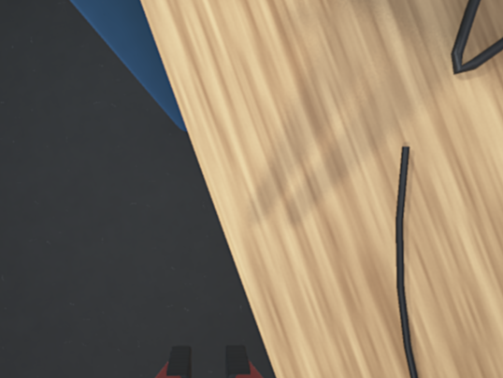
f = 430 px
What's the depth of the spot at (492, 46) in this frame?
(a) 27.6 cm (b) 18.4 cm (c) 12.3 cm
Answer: (b)
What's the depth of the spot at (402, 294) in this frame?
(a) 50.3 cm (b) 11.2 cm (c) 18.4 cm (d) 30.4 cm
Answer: (c)
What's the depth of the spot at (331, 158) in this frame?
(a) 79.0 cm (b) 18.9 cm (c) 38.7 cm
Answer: (b)
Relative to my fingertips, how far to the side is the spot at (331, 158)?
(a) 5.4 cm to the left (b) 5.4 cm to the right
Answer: (b)
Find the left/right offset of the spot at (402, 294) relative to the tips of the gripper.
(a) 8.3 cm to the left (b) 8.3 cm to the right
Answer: (b)
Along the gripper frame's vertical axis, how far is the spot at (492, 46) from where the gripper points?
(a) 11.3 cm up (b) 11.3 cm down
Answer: (a)
